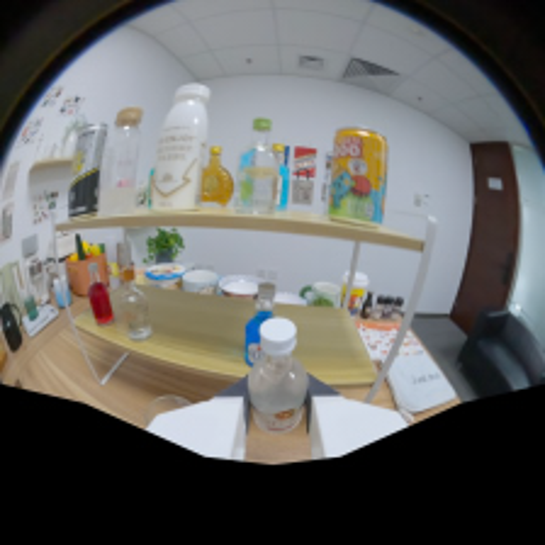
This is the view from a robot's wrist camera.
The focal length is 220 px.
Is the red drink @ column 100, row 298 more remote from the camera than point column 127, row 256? nope
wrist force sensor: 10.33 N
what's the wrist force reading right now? 10.33 N
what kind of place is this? an indoor room, like an office
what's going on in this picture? a gripper is around a clear bottle with a white cap, in front of a two-level shelf holding bottles and cans in a white-walled room.
